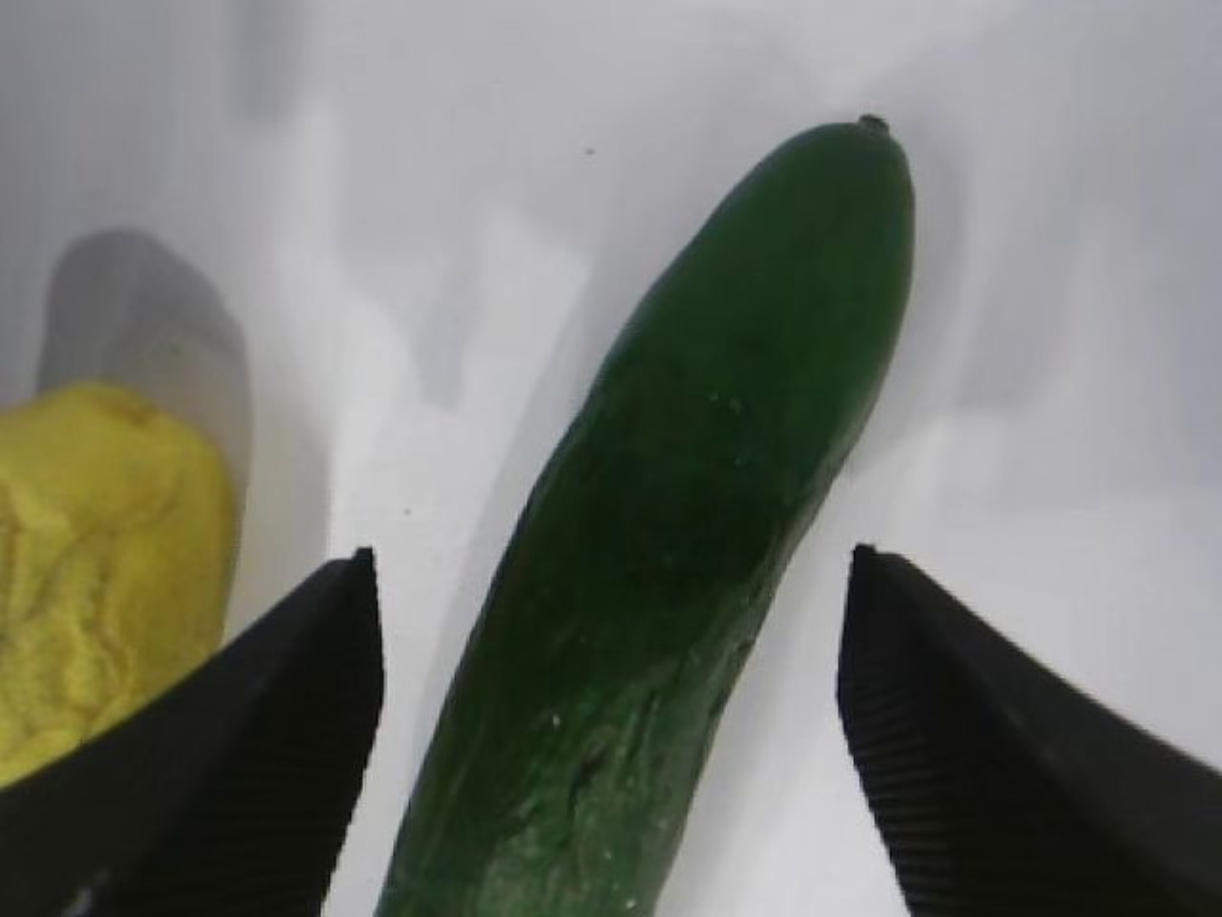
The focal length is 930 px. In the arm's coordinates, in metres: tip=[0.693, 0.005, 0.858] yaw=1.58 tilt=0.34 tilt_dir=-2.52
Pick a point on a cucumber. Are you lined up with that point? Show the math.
Cucumber: at (669, 575)
Going straight down, the gripper lands at: (606, 620)
Gap right in the image: about 0.008 m
Gap up in the image: about 0.007 m
Image right, in the arm's axes = (cos(yaw), sin(yaw)) = (cos(1.58), sin(1.58)) = (-0.009, 1.000)
Image up, in the arm's axes = (-sin(yaw), cos(yaw)) = (-1.000, -0.009)
Move = gap right * image right + gap up * image up = 0.008 * (-0.009, 1.000) + 0.007 * (-1.000, -0.009) = (-0.007, 0.008) m
New position = tip + move = (0.693, 0.005) + (-0.007, 0.008) = (0.686, 0.013) m
Distance to move = sqrt((-0.007)^2 + 0.008^2) = 0.011 m
Lined up (within 0.02 m)? 0.011 < 0.02, so yes
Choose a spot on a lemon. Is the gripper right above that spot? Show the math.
Lemon: at (96, 554)
Going straight down, the gripper lands at: (606, 620)
Gap right in the image: about -0.075 m
Gap up in the image: about 0.005 m
Image right, in the arm's axes = (cos(yaw), sin(yaw)) = (cos(1.58), sin(1.58)) = (-0.009, 1.000)
Image up, in the arm's axes = (-sin(yaw), cos(yaw)) = (-1.000, -0.009)
Move = gap right * image right + gap up * image up = -0.075 * (-0.009, 1.000) + 0.005 * (-1.000, -0.009) = (-0.004, -0.075) m
New position = tip + move = (0.693, 0.005) + (-0.004, -0.075) = (0.689, -0.070) m
Distance to move = sqrt((-0.004)^2 + (-0.075)^2) = 0.075 m
Lined up (within 0.02 m)? 0.075 >= 0.02, so no
